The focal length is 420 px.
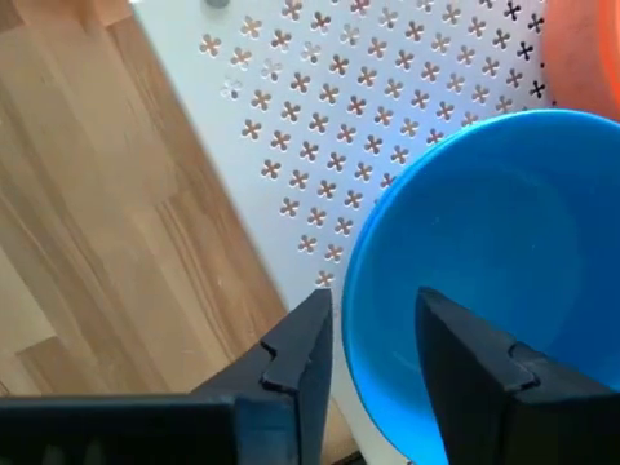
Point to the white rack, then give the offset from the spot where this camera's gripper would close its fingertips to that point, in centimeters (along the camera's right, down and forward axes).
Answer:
(344, 105), offset (-0.4, -6.9, 5.6)

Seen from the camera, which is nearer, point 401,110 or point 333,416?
point 401,110

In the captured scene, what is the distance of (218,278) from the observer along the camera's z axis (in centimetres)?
32.9

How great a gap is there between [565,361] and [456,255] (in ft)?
0.195

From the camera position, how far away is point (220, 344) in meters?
0.338

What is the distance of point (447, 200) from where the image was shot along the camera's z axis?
0.502 ft

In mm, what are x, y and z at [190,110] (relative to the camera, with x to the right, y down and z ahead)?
(-44, -45, 157)

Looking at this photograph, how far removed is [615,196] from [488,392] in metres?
0.111

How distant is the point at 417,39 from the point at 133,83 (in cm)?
21.4

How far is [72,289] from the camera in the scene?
0.316m

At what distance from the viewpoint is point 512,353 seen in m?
0.068

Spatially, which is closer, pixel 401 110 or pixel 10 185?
pixel 401 110

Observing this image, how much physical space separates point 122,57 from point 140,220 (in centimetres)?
11.3

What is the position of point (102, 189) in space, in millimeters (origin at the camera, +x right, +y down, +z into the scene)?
(-147, -31, 307)

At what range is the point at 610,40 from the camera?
132 millimetres

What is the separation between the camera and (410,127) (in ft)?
0.553

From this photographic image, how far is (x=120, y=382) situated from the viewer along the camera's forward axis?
1.089 ft

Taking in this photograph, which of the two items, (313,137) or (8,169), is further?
(8,169)
